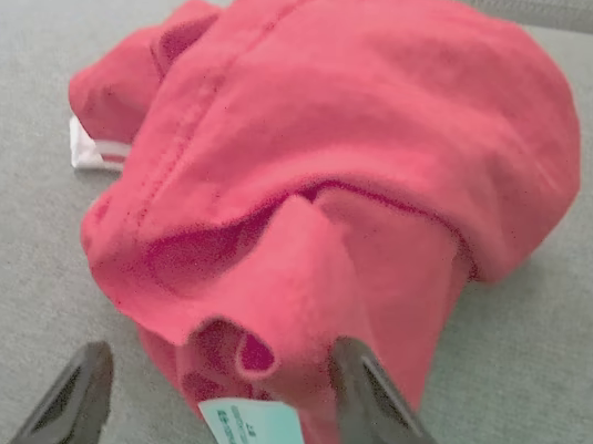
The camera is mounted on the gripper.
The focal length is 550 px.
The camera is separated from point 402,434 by 8.4 cm.
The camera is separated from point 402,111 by 15.9 cm.
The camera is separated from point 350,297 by 13.7 cm.
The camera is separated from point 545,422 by 18.7 cm.
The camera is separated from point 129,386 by 18.8 cm.
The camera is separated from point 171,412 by 18.3 cm.
